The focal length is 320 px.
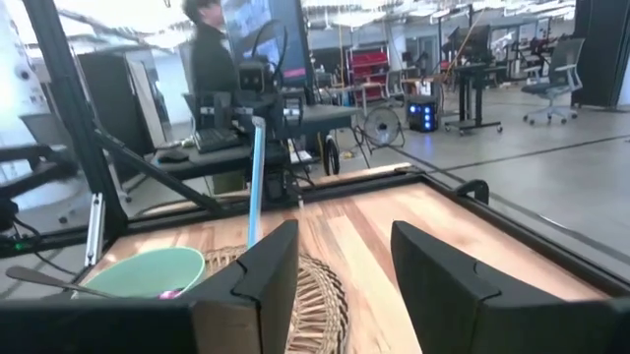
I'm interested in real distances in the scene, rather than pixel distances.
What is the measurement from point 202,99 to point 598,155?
4296 mm

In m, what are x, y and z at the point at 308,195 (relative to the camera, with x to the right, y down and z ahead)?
(-0.016, 0.042, 0.789)

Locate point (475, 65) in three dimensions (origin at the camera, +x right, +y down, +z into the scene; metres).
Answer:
(2.364, -1.659, 4.663)

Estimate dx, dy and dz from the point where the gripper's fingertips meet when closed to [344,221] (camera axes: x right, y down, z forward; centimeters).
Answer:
(4.9, 7.0, 54.3)

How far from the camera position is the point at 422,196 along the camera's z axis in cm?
72.7

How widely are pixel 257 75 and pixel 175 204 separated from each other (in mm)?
469

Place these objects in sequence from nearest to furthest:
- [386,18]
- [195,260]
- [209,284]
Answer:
[209,284] → [195,260] → [386,18]

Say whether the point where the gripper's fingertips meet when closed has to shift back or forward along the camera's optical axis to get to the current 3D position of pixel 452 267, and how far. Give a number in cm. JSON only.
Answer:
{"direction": "back", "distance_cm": 3.9}

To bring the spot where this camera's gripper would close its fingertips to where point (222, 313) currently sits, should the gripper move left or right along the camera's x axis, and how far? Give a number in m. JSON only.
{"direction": "left", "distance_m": 0.023}

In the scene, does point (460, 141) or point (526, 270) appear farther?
point (460, 141)

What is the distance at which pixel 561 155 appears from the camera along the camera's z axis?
3.505 meters

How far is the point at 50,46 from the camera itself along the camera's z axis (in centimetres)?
59.4

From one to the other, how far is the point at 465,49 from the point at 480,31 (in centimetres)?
30.0

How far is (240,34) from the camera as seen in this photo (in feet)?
4.289

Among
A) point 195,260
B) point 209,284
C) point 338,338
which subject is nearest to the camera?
point 209,284

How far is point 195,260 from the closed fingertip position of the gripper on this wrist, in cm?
37.9

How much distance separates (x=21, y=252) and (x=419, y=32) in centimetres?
595.6

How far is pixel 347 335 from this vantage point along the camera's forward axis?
365 mm

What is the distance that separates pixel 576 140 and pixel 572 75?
5.423 feet

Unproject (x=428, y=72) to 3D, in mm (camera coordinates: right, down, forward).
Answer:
(1971, -1839, 5520)

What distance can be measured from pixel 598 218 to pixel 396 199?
235.2 centimetres

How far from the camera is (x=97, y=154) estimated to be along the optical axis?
661mm

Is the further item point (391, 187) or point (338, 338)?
point (391, 187)

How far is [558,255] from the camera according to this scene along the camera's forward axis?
0.444 meters

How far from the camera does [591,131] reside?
13.832ft

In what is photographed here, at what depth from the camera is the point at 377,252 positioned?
1.737 ft

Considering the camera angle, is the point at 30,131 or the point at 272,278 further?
the point at 30,131
